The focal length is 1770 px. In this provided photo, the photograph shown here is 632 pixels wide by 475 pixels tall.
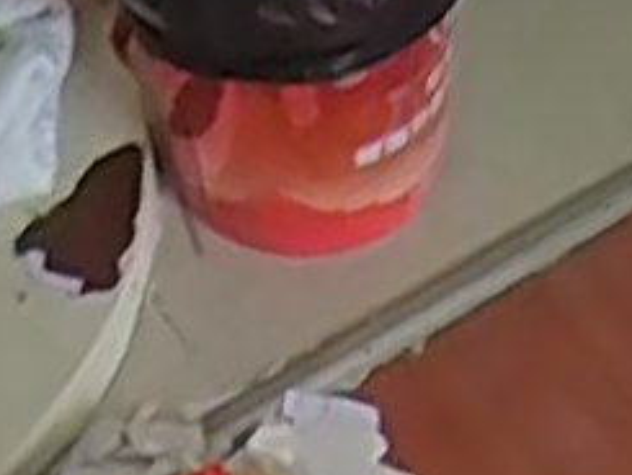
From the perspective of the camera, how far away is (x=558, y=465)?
1532 millimetres

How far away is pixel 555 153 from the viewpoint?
1.71 m

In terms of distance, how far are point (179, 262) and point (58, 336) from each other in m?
0.13

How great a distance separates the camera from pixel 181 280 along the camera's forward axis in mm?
1637

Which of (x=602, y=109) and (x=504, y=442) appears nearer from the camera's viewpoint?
(x=504, y=442)

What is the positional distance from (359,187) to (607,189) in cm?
23.7

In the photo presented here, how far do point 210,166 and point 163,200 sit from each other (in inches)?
2.58

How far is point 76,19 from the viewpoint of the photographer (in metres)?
1.56

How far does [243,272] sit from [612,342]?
0.35 metres

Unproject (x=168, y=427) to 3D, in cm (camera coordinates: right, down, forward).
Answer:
(-12.2, 15.9, 152.8)

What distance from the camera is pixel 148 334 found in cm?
158.9

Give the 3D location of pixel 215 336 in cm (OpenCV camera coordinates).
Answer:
(-9.0, 9.0, 163.7)

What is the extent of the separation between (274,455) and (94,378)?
168mm

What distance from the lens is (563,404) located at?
1559mm

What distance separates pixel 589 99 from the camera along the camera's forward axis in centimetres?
170.8

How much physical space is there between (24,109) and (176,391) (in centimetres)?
28.0

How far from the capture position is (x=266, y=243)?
65.51 inches

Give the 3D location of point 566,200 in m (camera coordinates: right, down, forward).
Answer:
(0.237, -0.035, 1.672)

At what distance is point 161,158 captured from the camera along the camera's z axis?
5.271ft

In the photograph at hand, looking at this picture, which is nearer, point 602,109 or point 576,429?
point 576,429
